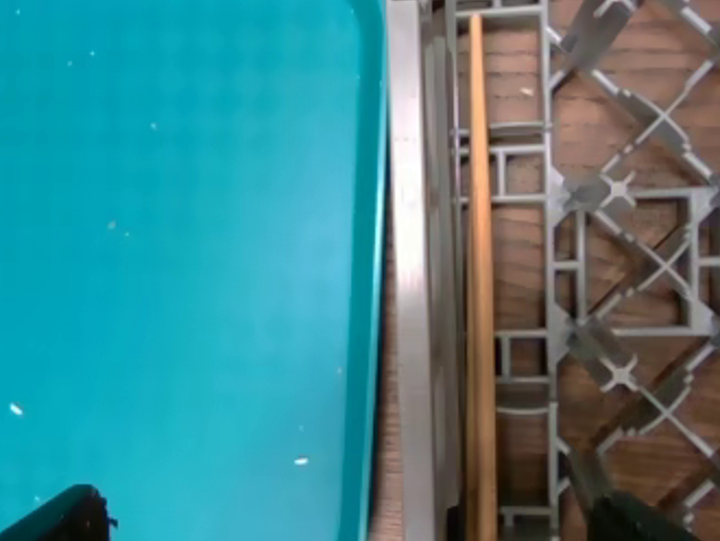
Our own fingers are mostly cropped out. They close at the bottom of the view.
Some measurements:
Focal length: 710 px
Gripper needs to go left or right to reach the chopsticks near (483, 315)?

Pretty sure it's right.

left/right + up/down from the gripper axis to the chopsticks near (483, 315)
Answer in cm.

Move 5.0 centimetres right and 5.4 centimetres down.

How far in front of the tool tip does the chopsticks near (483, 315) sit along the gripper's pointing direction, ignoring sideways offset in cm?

The chopsticks near (483, 315) are 16.1 centimetres ahead.

